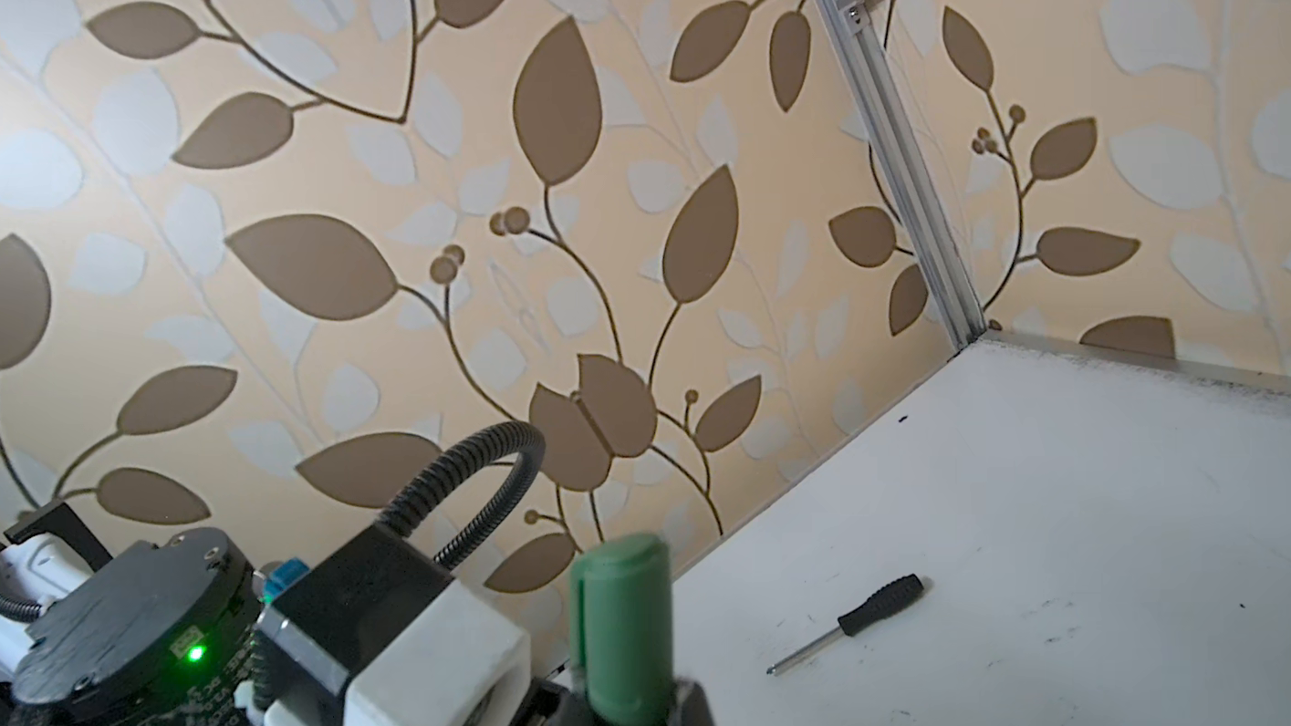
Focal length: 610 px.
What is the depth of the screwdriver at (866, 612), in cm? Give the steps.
Physical size ≈ 14.5 cm
Edge pixels: (767, 669), (921, 582)
Size in pixels = sqrt((921 - 767)^2 + (669 - 582)^2) = 177 px
Distance from the camera = focal length * physical size / size in pixels = 610 * 14.5 / 177 = 50.0 cm
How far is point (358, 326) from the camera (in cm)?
63.4
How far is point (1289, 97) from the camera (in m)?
0.41
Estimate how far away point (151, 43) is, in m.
0.55
